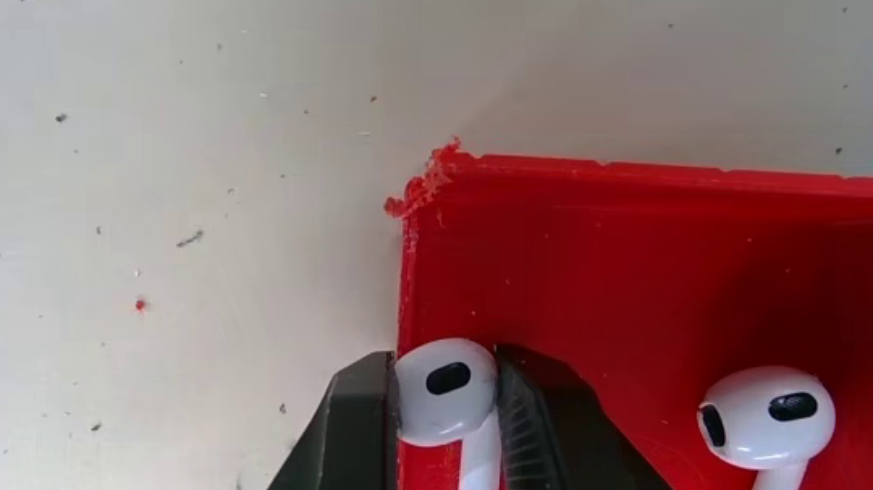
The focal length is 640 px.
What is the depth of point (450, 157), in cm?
8.1
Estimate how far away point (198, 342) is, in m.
0.112
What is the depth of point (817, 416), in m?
0.099
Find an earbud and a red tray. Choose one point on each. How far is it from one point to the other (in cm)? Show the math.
Earbud: pixel (768, 416), depth ≈ 9.9 cm
Red tray: pixel (636, 306), depth ≈ 10.7 cm
Offset across the image ≈ 2.5 cm
Depth offset = 10.7 − 9.9 = 0.8 cm
Distance = √(offset across the image² + depth offset²) = √(2.5² + 0.8²) = 2.6 cm
